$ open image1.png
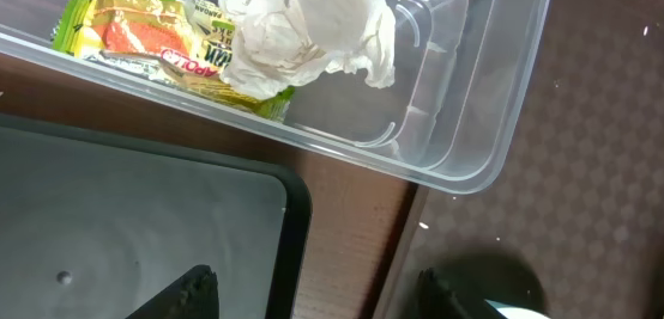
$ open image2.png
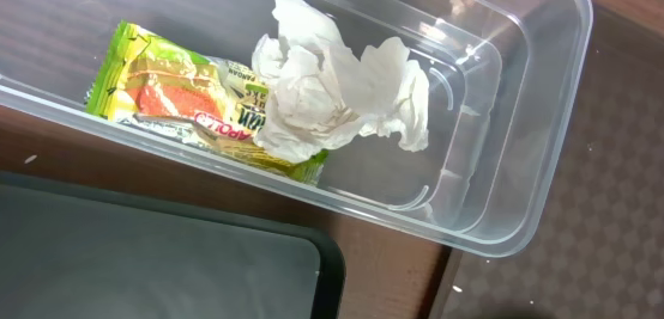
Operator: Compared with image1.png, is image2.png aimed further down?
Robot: no
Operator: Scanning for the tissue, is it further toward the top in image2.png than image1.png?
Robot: no
